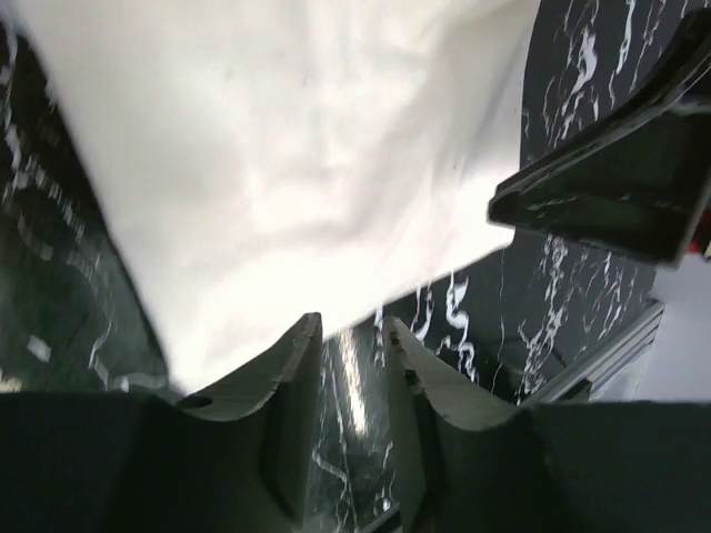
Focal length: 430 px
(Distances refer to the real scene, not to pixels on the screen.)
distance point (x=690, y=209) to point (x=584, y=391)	48 cm.
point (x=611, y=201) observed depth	18 cm.
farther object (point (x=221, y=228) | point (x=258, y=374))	Point (x=221, y=228).
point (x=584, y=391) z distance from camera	58 cm.
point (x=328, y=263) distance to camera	22 cm.
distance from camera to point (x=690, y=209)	17 cm.
